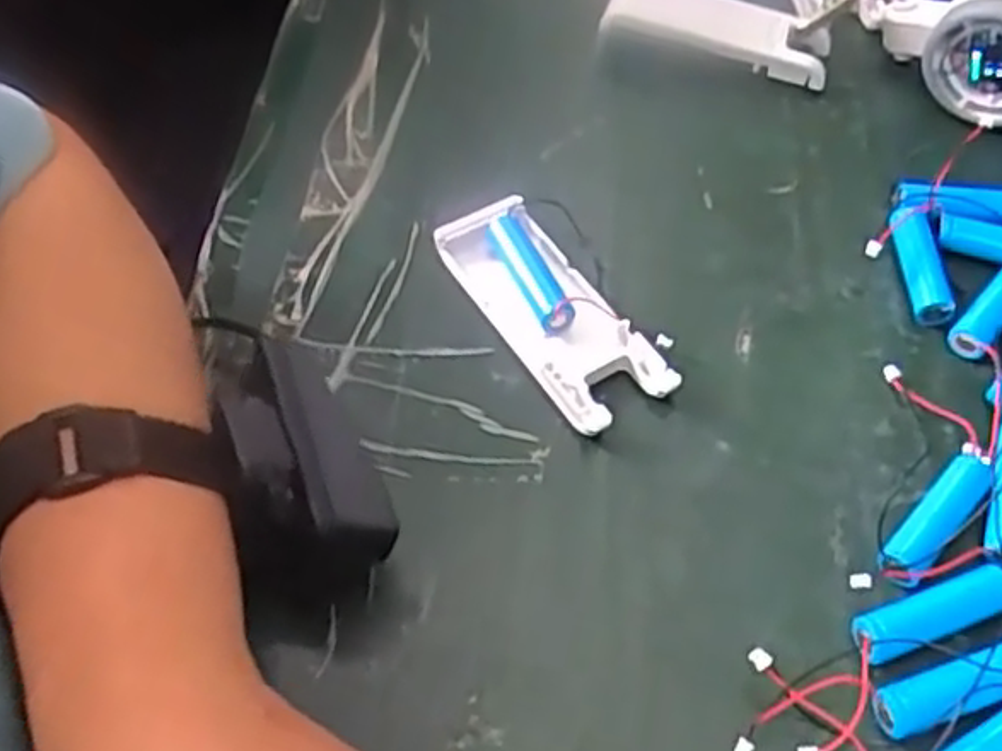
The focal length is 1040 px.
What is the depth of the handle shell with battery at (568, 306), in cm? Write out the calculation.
Edge pixels: (440, 226), (609, 426)
Physical span ≈ 9.6 cm
Span in pixels = √((609 - 440)² + (426 - 226)²) = 262 px
Depth = focal length · physical span / span in pixels = 1040 · 9.6 / 262 = 38.1 cm
